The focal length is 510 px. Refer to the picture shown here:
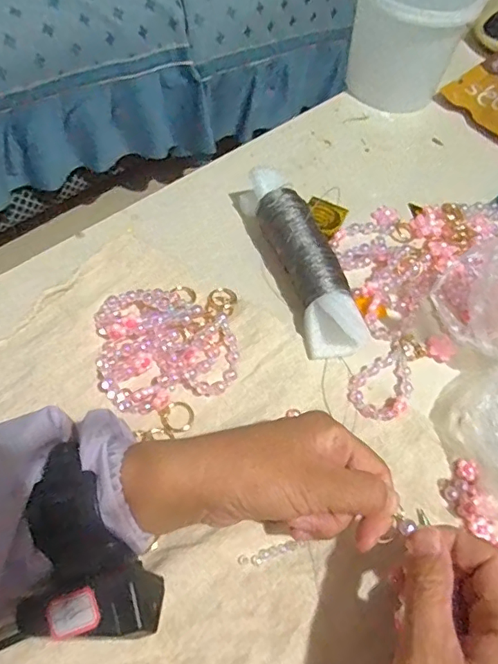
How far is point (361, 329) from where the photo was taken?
383mm

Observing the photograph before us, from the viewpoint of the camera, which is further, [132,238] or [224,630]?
[132,238]

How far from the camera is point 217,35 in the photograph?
3.100ft

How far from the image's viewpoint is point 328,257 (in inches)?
16.05

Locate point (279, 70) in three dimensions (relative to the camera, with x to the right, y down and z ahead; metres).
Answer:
(0.065, -0.540, 1.063)

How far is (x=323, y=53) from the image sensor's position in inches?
43.42

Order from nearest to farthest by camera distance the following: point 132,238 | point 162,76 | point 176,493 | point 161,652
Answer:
point 176,493
point 161,652
point 132,238
point 162,76

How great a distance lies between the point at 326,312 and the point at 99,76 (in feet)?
2.37

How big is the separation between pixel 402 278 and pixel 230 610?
290mm

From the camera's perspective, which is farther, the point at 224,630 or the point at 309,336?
the point at 309,336

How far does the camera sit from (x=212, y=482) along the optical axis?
0.854 feet

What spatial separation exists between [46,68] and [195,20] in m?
0.28

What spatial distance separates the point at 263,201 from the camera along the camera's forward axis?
1.454 feet

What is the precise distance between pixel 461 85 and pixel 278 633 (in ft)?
1.93

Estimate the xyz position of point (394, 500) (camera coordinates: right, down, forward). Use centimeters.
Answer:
(8.1, 9.4, 27.6)

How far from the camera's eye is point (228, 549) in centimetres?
31.8

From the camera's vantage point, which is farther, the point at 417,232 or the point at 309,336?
the point at 417,232

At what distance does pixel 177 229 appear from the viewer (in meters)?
0.46

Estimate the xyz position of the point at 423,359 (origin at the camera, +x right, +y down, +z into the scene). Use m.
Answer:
(0.141, 0.022, 0.404)

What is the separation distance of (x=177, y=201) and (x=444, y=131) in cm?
30.8

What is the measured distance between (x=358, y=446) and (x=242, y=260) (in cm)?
21.5

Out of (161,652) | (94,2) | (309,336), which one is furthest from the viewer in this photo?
(94,2)

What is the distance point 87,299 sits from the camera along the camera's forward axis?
0.41 metres
